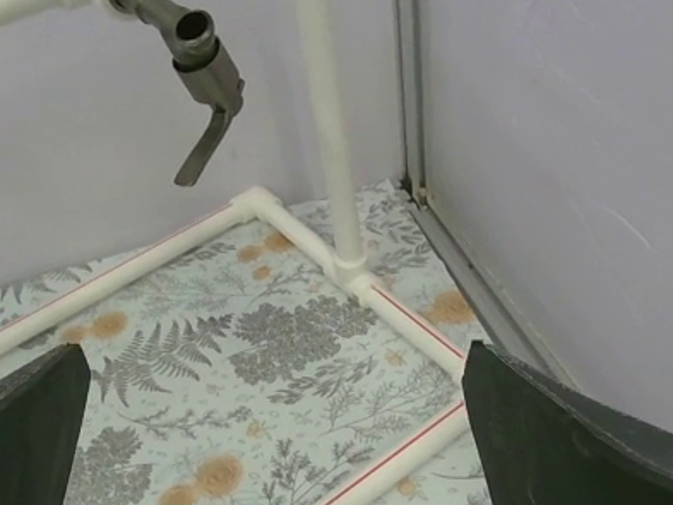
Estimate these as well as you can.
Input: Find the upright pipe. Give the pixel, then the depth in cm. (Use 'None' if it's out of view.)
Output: (x=321, y=93), 53 centimeters
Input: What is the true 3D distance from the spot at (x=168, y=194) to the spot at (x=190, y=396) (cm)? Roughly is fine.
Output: 27 centimeters
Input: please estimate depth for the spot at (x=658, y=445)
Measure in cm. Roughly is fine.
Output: 9 centimeters
